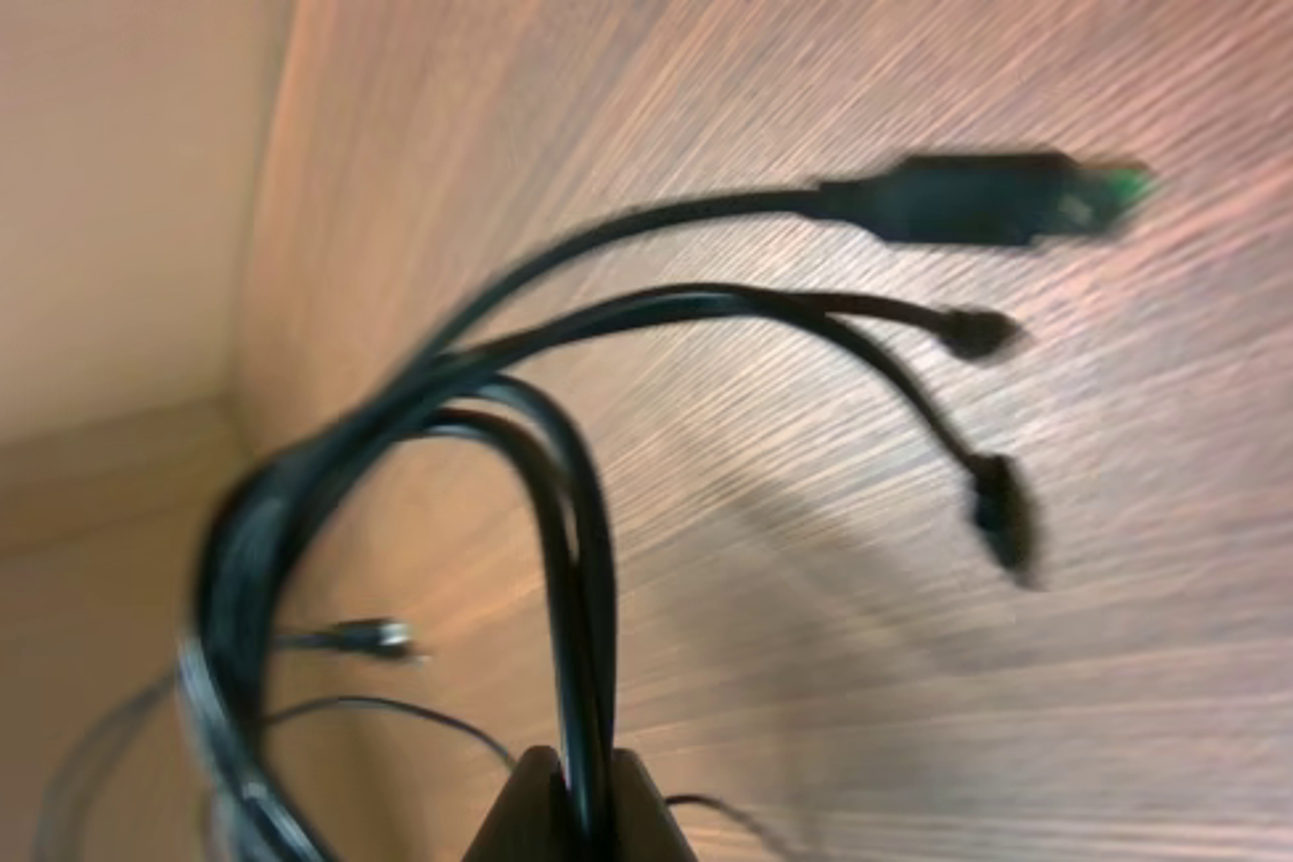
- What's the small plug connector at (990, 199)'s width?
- Close to 2.2 centimeters.
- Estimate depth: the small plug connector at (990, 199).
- It's 21.3 centimeters away.
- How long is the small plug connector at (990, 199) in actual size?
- It's about 8.5 centimeters long.
